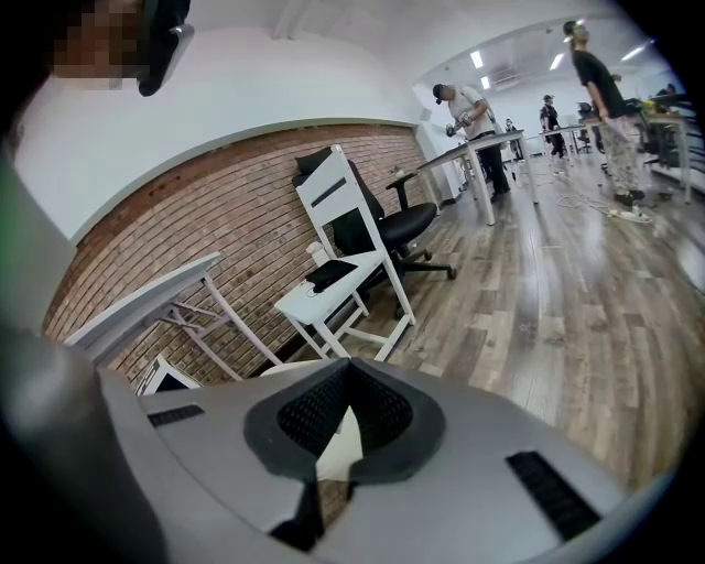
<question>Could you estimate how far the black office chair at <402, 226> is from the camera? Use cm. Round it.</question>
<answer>Maybe 73 centimeters.</answer>
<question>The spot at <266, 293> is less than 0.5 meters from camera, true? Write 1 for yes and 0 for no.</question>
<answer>0</answer>
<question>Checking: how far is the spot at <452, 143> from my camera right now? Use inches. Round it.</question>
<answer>103 inches, roughly.</answer>
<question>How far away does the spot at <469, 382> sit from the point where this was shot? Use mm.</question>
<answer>It's about 424 millimeters away.</answer>
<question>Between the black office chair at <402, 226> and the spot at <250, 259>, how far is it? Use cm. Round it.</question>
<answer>It's about 88 centimeters.</answer>
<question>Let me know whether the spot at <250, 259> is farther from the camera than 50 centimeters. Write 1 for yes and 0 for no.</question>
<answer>1</answer>
